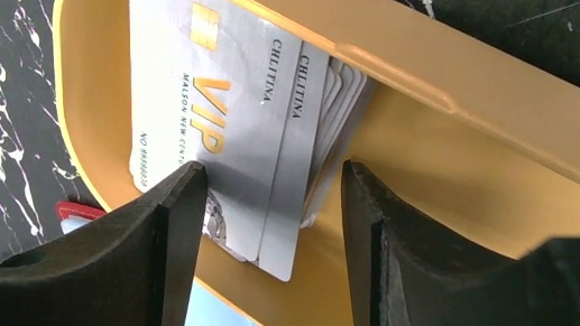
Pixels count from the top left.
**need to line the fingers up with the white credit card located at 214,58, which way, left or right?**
left

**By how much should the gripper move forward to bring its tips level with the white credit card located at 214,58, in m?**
0.010

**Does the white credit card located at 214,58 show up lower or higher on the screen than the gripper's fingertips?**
higher

